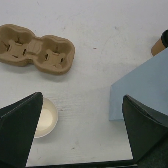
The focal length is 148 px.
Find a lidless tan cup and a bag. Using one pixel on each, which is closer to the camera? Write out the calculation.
Lidless tan cup: pixel (45, 117), depth ≈ 39.9 cm
Bag: pixel (147, 89), depth ≈ 26.2 cm
Comparison: 26.2 < 39.9
Answer: bag
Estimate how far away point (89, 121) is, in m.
0.42
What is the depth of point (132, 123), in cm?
11.4
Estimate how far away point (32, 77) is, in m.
0.43
